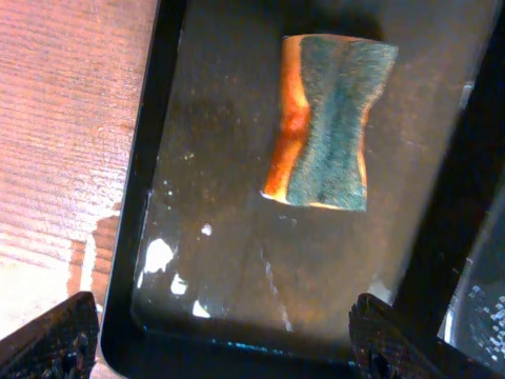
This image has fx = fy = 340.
[request] Relative to my gripper, is the rectangular black tray at [145, 354] on the left or the right?
1: right
2: left
[reply] 2
[request] What's the distance to the rectangular black tray at [145, 354] from the camera position?
1: 42 cm
2: 20 cm
3: 86 cm
4: 176 cm
[reply] 2
[request] wrist camera vertical offset from the gripper's centerline to the rectangular black tray at [145, 354]
1: up: 11 cm
2: down: 11 cm
[reply] 2
